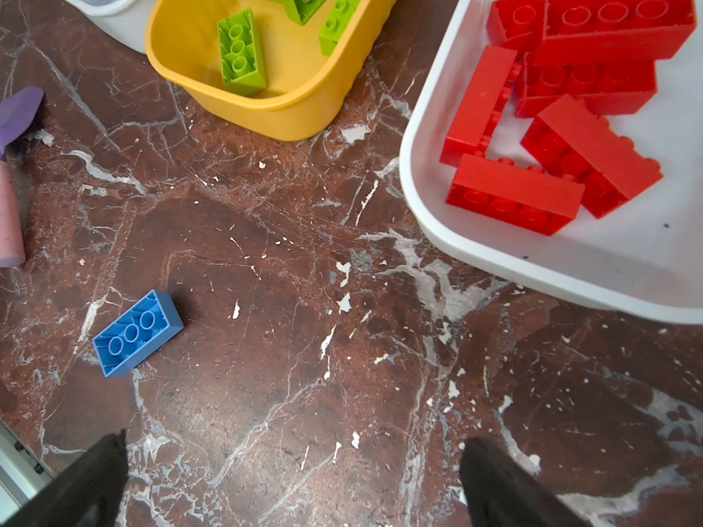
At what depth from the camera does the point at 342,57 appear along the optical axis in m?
0.22

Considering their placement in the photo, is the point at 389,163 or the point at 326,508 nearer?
the point at 326,508

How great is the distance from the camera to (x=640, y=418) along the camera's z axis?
8.47 inches

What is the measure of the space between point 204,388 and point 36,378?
17.0 centimetres

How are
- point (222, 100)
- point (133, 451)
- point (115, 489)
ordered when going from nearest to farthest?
1. point (115, 489)
2. point (222, 100)
3. point (133, 451)

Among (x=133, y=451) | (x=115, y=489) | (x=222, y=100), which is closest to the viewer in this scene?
(x=115, y=489)

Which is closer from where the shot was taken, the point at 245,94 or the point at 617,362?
the point at 617,362

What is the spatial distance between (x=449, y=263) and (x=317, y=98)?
0.441ft

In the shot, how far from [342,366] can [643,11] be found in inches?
9.84

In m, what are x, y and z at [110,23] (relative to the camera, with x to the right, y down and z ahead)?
(-0.213, -0.201, 0.267)

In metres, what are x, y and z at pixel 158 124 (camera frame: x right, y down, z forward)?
(-0.184, -0.125, 0.296)

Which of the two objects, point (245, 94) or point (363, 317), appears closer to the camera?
point (363, 317)

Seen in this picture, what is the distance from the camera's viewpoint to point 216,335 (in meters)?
0.25

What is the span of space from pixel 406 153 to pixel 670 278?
0.15 metres

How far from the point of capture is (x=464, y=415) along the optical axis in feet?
0.73

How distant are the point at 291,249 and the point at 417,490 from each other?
0.17m

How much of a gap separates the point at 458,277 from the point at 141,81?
34.0 centimetres

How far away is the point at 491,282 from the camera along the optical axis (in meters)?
0.24

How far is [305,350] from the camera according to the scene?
9.46 inches

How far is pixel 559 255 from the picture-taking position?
0.23 meters

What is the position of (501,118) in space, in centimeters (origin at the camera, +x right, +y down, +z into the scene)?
(9.8, -9.2, 25.1)

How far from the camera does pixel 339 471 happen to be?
0.22 meters

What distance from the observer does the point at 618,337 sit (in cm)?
22.4
